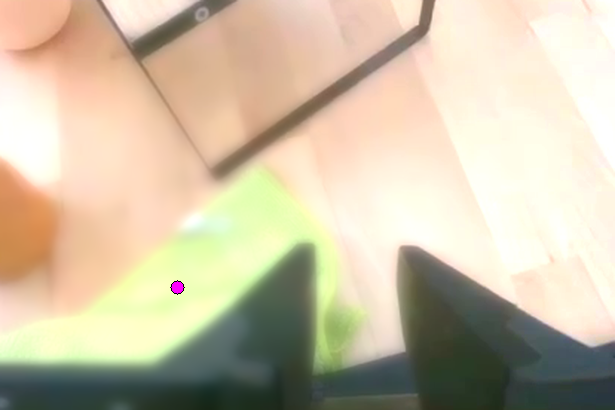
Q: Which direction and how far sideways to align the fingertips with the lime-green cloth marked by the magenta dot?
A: For the lime-green cloth marked by the magenta dot: 3.8 inches to the left.
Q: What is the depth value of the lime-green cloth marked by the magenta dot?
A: I'd say 12.2 inches.
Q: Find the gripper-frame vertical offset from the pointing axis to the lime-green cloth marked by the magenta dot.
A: Go 4.2 inches down.
